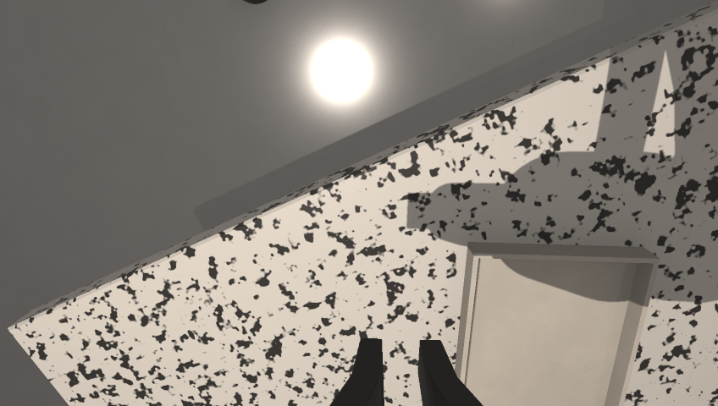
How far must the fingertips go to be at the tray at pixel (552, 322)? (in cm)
22.6
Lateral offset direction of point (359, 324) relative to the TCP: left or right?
left
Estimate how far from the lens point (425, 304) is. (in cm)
31.6
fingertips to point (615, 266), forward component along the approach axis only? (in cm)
16.6
